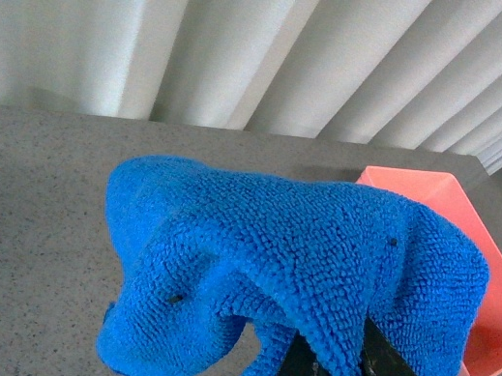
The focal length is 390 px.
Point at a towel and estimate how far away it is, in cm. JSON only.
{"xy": [278, 261], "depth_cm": 8.2}
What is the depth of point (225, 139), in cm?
60.3
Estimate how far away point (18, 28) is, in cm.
39.3
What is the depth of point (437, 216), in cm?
13.3
